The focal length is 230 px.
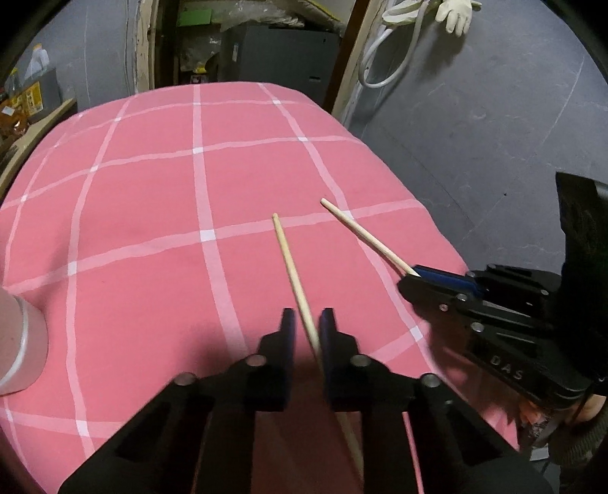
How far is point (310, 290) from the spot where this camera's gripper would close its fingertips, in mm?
16

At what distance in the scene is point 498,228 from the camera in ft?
1.564

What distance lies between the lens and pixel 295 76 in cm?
88.6

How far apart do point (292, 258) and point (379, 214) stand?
9.2 centimetres

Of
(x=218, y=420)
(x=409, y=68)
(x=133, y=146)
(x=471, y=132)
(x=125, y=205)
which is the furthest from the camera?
(x=409, y=68)

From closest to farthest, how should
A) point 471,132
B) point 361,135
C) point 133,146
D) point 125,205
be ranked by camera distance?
point 125,205, point 133,146, point 471,132, point 361,135

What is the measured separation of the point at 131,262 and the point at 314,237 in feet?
0.404

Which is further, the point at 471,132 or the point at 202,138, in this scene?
the point at 471,132

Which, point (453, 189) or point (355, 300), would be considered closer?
point (355, 300)

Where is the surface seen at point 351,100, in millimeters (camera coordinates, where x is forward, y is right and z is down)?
(734, 177, -596)

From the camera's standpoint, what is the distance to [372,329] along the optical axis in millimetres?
130

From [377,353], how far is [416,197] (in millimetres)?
751

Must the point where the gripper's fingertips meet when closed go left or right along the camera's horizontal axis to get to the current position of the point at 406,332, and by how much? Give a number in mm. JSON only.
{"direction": "right", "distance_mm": 64}

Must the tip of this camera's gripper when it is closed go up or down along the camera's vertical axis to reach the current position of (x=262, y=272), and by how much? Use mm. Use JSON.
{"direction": "up", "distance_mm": 26}

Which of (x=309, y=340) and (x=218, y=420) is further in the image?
(x=309, y=340)

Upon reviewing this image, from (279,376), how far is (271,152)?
19.0cm

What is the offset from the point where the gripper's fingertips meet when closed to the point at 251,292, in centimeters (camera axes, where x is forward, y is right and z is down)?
(-0.4, -3.0, -1.5)

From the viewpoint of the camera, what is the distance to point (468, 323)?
0.102 m

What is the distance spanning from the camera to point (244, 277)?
0.131 m

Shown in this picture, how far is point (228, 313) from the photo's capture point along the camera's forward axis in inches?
4.63

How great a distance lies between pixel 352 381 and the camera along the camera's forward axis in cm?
7.1

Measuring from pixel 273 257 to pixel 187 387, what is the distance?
0.307 ft

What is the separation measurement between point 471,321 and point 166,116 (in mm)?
335

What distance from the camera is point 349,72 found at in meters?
0.653

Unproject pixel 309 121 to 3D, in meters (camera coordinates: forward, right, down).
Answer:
(0.254, 0.006, -0.167)

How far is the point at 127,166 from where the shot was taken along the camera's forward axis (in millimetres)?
150

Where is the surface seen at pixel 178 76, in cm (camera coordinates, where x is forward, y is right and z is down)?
(108.8, -89.2, -126.5)
